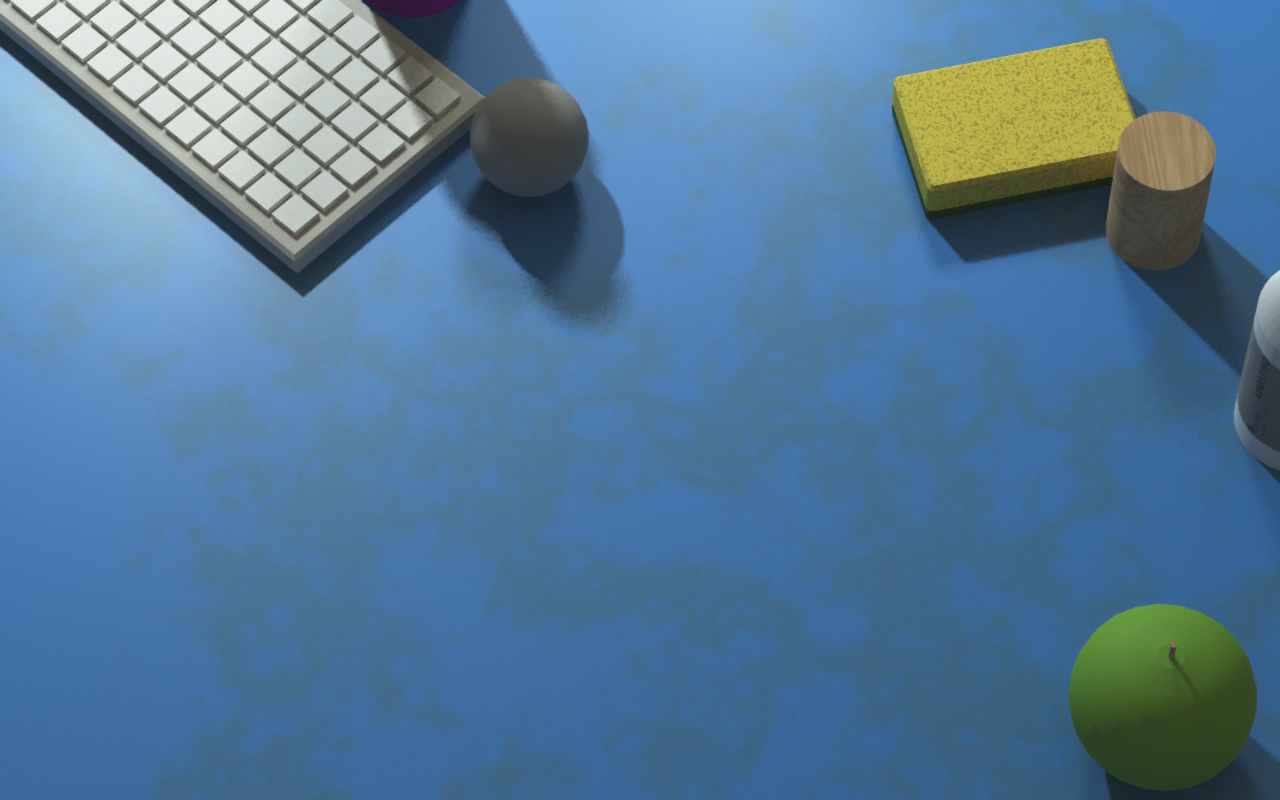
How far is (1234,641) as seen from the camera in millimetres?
1528

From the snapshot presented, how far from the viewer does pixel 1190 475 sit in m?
1.641

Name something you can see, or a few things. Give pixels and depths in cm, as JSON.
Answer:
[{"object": "sponge", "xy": [1012, 127], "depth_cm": 171.5}]

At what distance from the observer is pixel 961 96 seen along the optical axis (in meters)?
1.726

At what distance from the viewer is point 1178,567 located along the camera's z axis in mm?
1616

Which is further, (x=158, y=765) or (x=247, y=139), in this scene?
(x=247, y=139)

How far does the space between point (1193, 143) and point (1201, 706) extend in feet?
0.963

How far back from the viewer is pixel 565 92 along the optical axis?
1708 millimetres

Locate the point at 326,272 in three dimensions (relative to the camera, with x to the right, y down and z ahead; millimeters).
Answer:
(-149, -61, 1712)

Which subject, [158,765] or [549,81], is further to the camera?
[549,81]

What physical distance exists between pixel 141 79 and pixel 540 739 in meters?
0.406

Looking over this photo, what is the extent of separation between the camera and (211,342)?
66.62 inches

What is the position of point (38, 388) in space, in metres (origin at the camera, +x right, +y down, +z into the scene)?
(-0.282, -0.005, 1.681)

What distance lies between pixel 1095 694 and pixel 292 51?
1.741 ft

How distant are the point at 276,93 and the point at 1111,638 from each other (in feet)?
1.658

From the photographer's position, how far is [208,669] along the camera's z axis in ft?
5.248

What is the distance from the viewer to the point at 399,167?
67.97 inches
